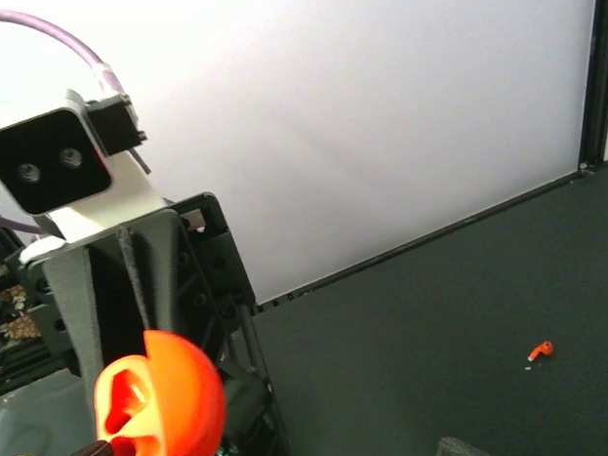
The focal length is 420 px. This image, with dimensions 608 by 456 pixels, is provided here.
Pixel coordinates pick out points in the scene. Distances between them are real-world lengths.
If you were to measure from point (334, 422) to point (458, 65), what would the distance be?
570 mm

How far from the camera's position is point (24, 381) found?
2.396 ft

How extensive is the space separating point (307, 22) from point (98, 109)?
0.497m

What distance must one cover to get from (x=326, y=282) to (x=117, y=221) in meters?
0.593

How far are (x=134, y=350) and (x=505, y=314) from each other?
568 mm

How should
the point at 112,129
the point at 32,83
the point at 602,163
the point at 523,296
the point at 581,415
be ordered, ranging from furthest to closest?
the point at 602,163
the point at 523,296
the point at 32,83
the point at 581,415
the point at 112,129

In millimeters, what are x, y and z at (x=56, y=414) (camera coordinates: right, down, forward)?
(-406, 306, 653)

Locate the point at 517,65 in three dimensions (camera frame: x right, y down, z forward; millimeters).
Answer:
(353, -269, 732)

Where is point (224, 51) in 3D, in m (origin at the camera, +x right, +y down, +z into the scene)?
(-0.111, -0.246, 0.579)

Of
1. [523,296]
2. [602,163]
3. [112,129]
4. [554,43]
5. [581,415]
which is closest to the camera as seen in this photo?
[112,129]

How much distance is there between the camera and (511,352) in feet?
1.840

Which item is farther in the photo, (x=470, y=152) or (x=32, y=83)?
(x=470, y=152)

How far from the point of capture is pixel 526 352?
55.8 centimetres

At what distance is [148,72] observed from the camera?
56.2 centimetres

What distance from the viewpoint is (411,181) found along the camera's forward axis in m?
0.783

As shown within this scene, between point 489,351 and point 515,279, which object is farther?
point 515,279

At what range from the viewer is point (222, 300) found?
0.218 meters

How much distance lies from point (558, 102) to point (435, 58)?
0.276 metres

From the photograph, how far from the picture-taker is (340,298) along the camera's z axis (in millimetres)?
711

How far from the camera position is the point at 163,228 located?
174 mm

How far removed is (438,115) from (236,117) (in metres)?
0.343

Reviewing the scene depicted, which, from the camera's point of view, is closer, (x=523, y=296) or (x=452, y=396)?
(x=452, y=396)

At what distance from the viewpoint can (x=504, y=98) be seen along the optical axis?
75.5 cm
